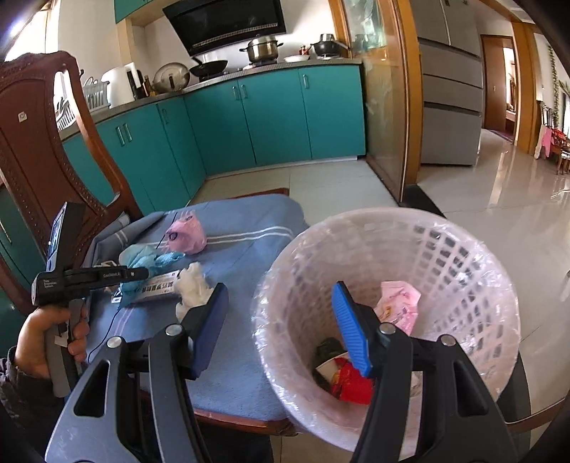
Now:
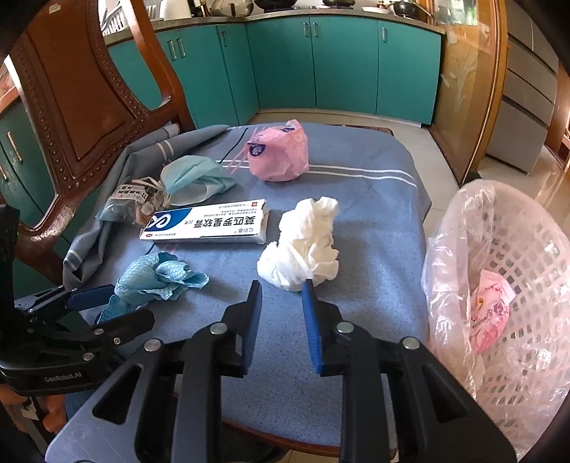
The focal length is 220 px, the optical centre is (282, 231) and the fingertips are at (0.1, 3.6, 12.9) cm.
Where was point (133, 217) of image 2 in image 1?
[105, 289]
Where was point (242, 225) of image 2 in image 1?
[166, 288]
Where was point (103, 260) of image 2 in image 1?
[90, 319]
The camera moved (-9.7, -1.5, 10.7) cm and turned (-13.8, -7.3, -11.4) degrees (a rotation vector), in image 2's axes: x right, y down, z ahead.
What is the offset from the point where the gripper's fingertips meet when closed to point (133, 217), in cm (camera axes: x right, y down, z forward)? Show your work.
In image 1: (105, 289)
Lens distortion: too large to triangulate
Depth ≈ 21.1 cm
Right of the camera ≈ -17.3 cm
Down from the camera ≈ -1.6 cm
Offset = (right, down, depth) - fingertips = (-17.3, -1.6, 21.1) - (0.1, 3.6, 12.9) = (-17.4, -5.2, 8.2) cm
Between the fingers? no
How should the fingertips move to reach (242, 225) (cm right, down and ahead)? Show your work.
In image 1: (166, 288)
Lens distortion: too large to triangulate
Depth ≈ 18.3 cm
Right of the camera = (x - centre x) × depth / focal length = (242 - 282) × 18.3 / 220 = -3.3 cm
Down from the camera = (y - centre y) × depth / focal length = (225 - 231) × 18.3 / 220 = -0.5 cm
Offset = (right, down, depth) - fingertips = (-3.3, -0.5, 18.3) - (0.1, 3.6, 12.9) = (-3.4, -4.1, 5.4) cm
Between the fingers? no
